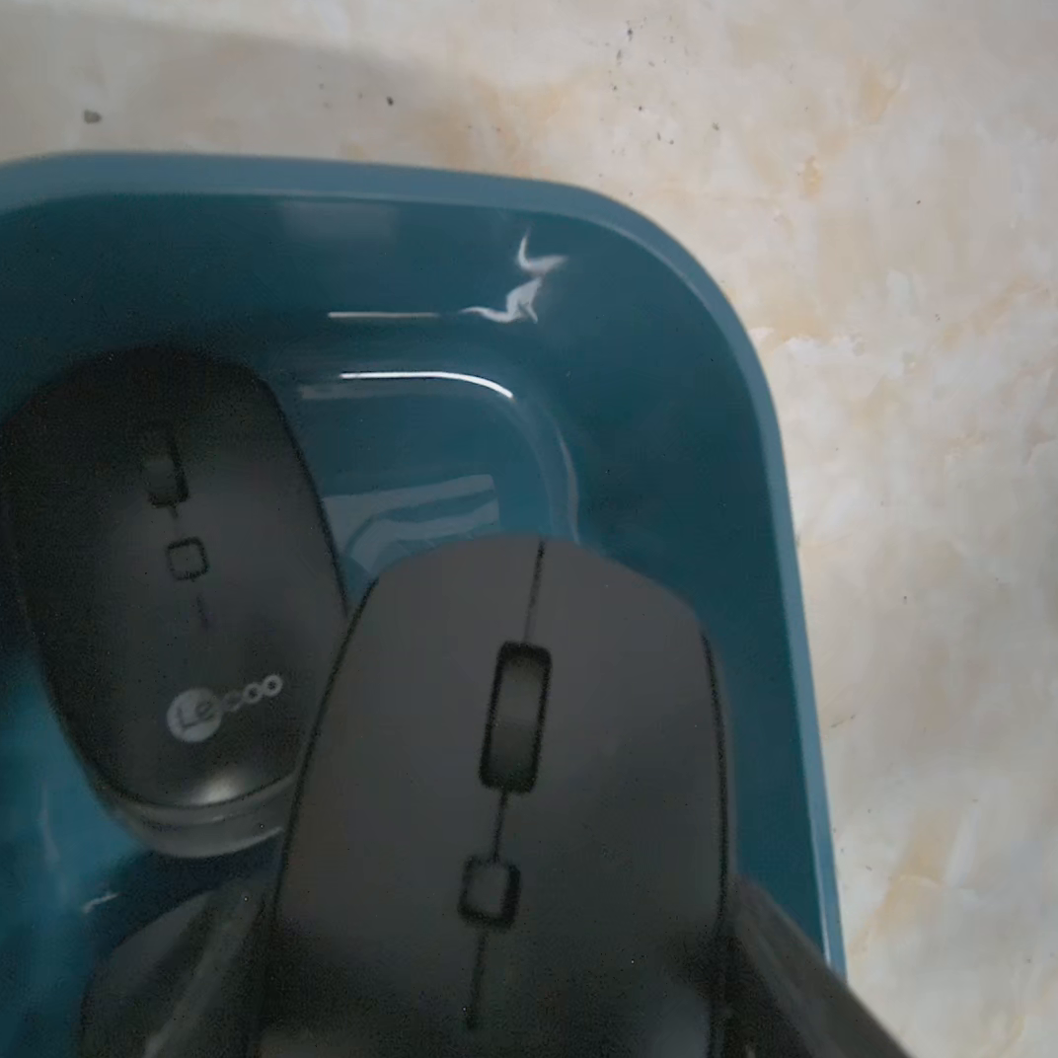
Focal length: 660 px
<question>Should the operator aim the camera further left or right to frame the black mouse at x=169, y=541 in the middle?</question>
<answer>left</answer>
<question>After the wrist spins the camera 180 degrees about its viewing axis, where does the black mouse appear, left or right?</question>
<answer>right</answer>
